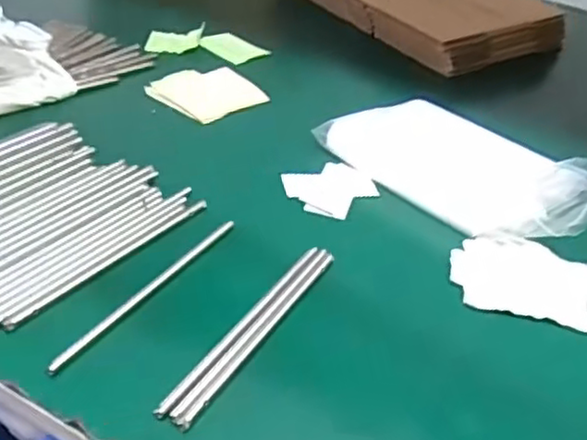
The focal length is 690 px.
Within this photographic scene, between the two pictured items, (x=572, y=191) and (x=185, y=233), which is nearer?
(x=185, y=233)

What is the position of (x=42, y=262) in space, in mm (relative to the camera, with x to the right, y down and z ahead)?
(-206, 35, 567)

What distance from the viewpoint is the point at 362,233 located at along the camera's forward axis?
0.645m

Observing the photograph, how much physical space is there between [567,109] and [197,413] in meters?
0.771

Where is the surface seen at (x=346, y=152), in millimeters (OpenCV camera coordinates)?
(57, -72, 742)

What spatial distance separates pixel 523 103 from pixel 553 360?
1.901 ft

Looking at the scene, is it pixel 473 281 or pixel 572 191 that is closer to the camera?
pixel 473 281

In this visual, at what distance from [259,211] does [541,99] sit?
1.926 feet

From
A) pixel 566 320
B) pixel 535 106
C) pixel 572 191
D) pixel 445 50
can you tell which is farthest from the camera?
pixel 535 106

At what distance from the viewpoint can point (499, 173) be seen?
71.7 cm

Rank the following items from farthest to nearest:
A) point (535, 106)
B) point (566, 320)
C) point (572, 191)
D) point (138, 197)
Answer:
point (535, 106)
point (572, 191)
point (138, 197)
point (566, 320)

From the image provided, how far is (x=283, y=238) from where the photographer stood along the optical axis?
0.631m

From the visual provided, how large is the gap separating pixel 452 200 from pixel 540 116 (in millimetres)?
395

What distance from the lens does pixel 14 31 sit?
81.7 centimetres

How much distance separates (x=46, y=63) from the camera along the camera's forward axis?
2.575 feet

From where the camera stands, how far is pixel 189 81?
835 mm

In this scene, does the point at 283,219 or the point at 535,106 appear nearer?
the point at 283,219

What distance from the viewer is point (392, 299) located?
590mm

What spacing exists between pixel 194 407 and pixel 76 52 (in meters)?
0.555

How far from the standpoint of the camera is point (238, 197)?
2.157 feet

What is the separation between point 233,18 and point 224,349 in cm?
86.8

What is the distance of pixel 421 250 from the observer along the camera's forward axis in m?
0.631

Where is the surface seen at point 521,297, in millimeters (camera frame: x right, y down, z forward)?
(199, 67, 599)
